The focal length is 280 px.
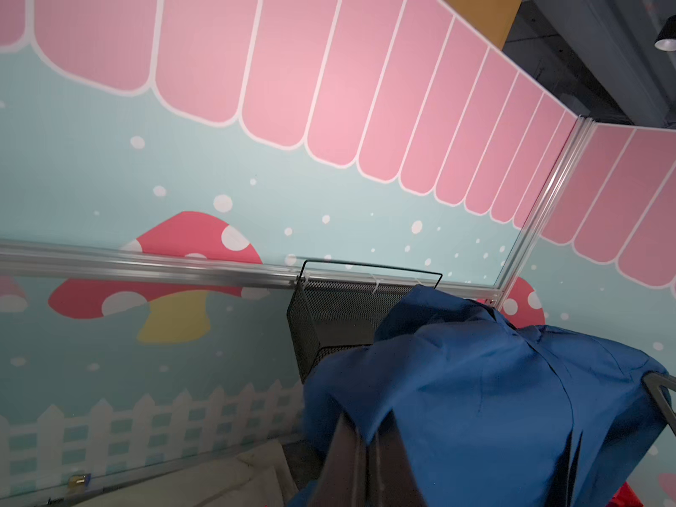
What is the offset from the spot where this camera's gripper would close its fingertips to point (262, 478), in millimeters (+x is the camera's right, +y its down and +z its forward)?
(-161, 382, 514)

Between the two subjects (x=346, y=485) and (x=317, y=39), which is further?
(x=317, y=39)

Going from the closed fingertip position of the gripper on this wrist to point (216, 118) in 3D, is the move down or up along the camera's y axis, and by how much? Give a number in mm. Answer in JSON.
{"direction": "up", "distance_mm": 230}

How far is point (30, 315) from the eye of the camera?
43.6cm

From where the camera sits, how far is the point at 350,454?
0.229 feet

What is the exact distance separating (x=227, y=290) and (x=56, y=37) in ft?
1.20

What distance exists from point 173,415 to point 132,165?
1.491 ft

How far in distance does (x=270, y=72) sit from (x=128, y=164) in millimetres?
228

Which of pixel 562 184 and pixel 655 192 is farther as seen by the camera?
pixel 562 184

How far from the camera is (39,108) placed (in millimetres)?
353

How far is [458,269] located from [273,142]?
1.907 ft

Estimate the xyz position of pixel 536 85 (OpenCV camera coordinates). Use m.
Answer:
(0.470, -0.370, 0.616)

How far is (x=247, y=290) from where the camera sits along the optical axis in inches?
22.00

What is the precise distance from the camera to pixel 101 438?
56.0 centimetres

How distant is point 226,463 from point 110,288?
412 mm

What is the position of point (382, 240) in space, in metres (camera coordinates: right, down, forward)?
(0.106, -0.029, 0.639)

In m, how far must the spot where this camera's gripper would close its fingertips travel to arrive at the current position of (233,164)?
0.44

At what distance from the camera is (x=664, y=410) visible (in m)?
0.29

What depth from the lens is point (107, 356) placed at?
503mm

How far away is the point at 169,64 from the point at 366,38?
288 mm

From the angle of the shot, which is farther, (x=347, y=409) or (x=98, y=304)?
(x=98, y=304)

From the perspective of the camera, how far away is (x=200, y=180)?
1.473 ft

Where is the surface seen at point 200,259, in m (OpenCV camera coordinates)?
(-0.224, 0.009, 0.494)

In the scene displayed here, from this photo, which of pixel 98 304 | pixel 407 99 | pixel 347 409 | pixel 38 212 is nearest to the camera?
pixel 347 409

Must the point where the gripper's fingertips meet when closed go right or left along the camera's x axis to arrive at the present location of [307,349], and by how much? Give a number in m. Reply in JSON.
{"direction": "left", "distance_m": 0.056}

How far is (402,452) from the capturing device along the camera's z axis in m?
0.07

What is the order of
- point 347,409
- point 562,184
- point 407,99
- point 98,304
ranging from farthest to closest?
point 562,184 → point 407,99 → point 98,304 → point 347,409
